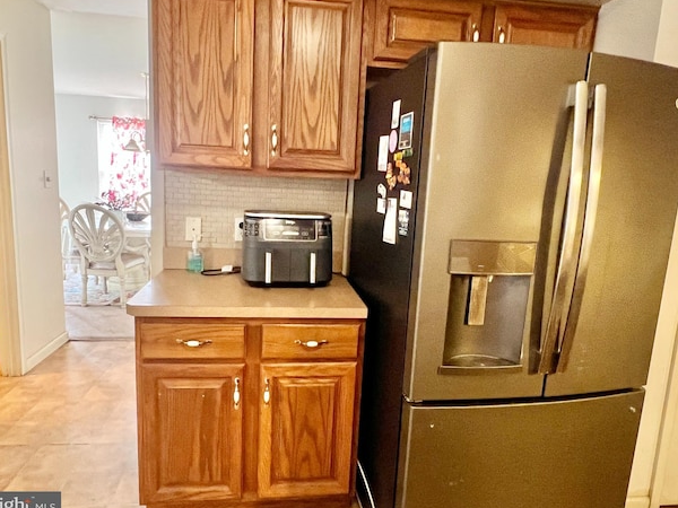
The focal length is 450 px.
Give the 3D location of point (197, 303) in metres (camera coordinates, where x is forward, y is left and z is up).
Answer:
(1.57, 0.49, -0.17)

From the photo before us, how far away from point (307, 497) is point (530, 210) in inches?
53.4

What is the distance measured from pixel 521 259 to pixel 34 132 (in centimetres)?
301

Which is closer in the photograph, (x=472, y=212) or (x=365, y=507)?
(x=472, y=212)

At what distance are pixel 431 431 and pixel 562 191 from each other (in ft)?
2.57

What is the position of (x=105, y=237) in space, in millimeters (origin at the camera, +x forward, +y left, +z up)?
(4040, 2090, 147)

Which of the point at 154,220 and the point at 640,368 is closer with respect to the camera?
the point at 640,368

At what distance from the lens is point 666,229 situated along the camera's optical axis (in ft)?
4.55

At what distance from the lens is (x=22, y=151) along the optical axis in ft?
8.89

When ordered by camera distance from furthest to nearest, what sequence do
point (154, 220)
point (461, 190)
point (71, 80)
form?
point (71, 80), point (154, 220), point (461, 190)

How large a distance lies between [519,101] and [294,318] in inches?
38.8

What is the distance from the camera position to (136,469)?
2032 mm

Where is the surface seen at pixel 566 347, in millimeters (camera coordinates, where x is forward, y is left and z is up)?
(1315, -655, -268)

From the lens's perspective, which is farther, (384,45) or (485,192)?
(384,45)

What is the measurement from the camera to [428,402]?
4.45 feet

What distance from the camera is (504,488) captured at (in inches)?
55.7

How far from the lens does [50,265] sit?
310 cm

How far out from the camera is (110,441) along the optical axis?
222 cm

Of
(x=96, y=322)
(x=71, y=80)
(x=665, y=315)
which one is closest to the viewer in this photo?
(x=665, y=315)

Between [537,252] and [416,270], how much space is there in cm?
34

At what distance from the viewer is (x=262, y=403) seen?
5.38 feet

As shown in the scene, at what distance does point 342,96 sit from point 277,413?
4.07ft

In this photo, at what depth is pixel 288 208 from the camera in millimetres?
2142
